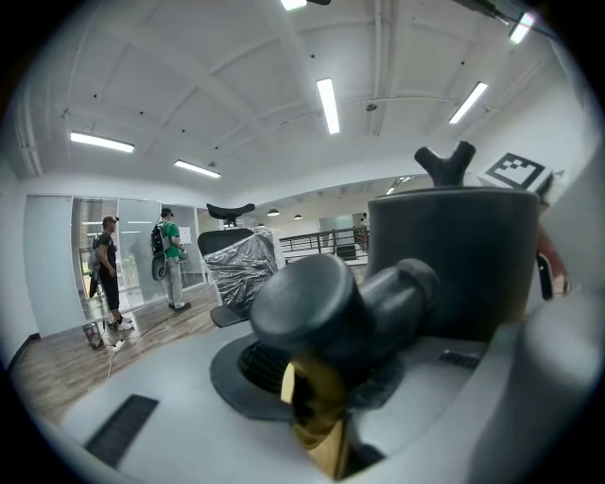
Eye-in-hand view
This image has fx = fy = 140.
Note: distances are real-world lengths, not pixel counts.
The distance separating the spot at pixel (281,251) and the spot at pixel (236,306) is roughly 0.5 m.
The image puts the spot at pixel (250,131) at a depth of 2.9 m.
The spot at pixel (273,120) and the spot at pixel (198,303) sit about 4.3 m from each other.
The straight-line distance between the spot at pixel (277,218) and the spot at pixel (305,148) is 3.3 m.
